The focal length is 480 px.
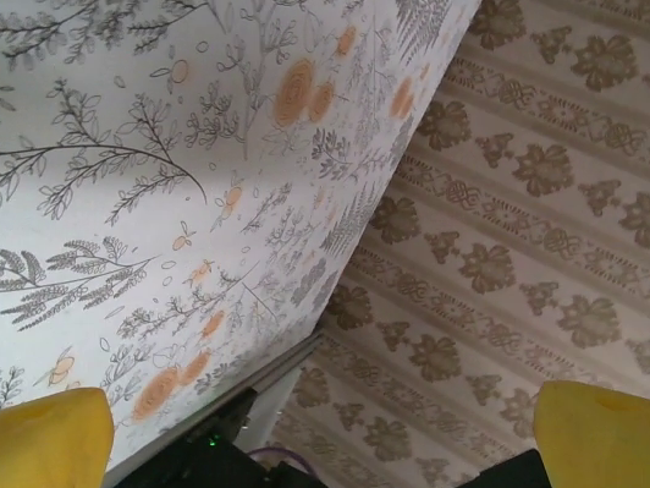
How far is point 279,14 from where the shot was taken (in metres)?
0.211

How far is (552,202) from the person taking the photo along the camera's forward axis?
0.595 meters

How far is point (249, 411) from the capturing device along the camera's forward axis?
0.543 m

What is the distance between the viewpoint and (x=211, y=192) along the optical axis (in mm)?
237

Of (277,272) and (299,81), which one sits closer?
(299,81)

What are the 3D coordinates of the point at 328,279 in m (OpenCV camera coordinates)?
(0.003, 0.042, 0.572)

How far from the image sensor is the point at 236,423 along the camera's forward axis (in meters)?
0.480

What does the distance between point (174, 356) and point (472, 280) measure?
44.3 cm

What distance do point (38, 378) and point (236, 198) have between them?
0.420 ft

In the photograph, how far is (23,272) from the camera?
0.157m

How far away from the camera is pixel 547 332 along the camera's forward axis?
60.9 cm

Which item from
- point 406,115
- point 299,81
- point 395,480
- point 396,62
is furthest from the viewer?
point 395,480

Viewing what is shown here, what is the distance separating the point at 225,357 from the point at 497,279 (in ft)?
1.277

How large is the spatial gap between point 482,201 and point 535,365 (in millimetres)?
220

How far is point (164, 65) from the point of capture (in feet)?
0.542

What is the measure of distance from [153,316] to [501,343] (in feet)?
1.657

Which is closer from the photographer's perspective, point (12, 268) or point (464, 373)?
point (12, 268)

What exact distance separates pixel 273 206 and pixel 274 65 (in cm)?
10.6

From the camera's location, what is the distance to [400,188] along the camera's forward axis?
0.654 meters

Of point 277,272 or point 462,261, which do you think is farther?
point 462,261

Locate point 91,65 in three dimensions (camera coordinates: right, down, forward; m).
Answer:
(-0.070, -0.054, 0.139)

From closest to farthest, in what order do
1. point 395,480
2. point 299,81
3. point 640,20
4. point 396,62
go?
point 299,81 < point 396,62 < point 640,20 < point 395,480

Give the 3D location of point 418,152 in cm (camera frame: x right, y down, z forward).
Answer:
(12.6, -12.4, 64.2)
